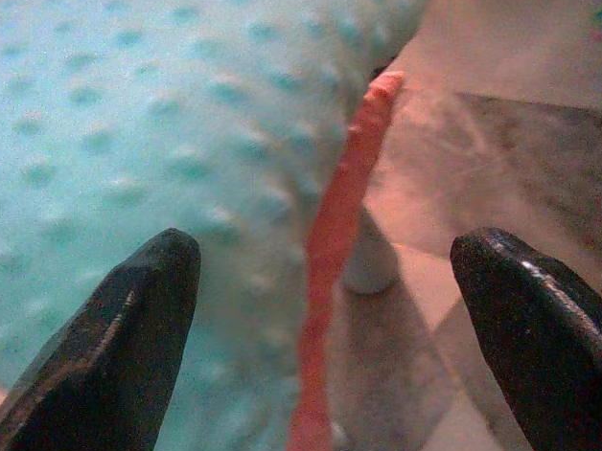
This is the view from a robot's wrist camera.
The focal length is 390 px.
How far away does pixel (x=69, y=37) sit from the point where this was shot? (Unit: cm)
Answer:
approx. 12.8 cm
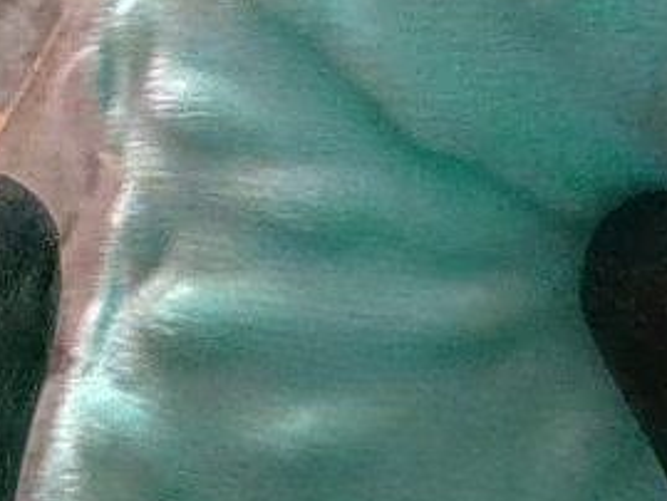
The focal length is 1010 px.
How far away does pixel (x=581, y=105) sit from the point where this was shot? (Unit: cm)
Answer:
approx. 9.5 cm
